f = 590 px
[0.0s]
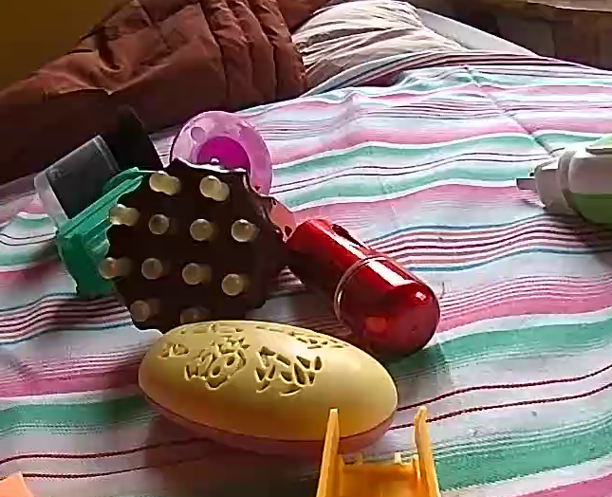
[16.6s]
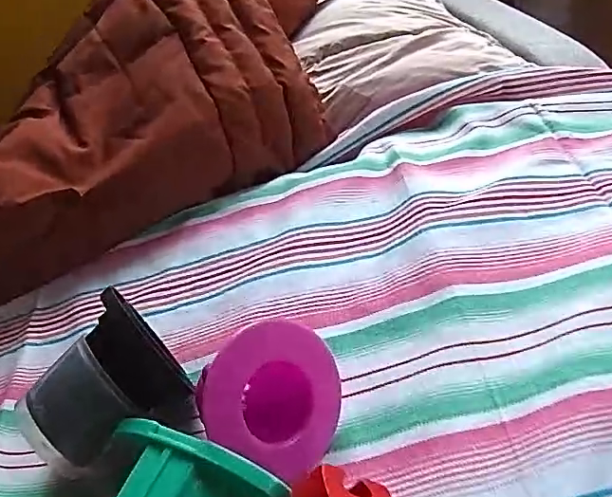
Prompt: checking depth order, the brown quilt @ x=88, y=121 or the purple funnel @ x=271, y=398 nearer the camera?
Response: the purple funnel

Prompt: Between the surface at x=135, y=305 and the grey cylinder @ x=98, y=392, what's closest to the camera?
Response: the grey cylinder @ x=98, y=392

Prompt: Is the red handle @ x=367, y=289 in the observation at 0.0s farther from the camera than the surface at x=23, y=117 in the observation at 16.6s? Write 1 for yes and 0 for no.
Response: 0

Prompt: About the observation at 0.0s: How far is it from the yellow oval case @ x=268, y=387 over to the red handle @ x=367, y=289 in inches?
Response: roughly 2.1 inches

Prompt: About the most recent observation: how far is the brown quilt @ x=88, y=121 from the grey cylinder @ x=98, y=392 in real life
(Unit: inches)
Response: roughly 9.2 inches

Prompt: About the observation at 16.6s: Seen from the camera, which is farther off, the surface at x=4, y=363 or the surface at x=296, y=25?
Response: the surface at x=296, y=25

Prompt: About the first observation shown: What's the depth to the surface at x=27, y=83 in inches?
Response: roughly 17.4 inches

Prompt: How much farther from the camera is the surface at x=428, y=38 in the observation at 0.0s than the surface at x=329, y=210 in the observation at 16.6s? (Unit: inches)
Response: 9.6 inches

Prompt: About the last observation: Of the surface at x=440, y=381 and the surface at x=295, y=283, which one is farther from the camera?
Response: the surface at x=295, y=283

